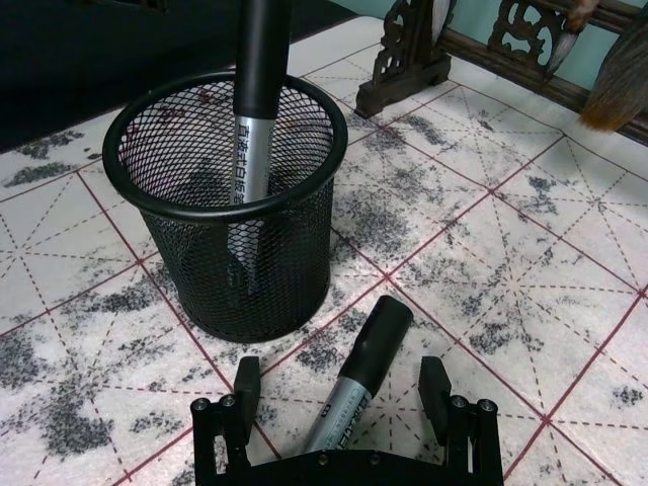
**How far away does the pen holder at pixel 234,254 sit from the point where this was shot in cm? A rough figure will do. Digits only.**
14

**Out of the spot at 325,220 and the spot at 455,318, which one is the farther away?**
spot at 455,318

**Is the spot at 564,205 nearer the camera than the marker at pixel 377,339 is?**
Nope.

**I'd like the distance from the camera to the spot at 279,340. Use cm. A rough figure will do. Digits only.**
20

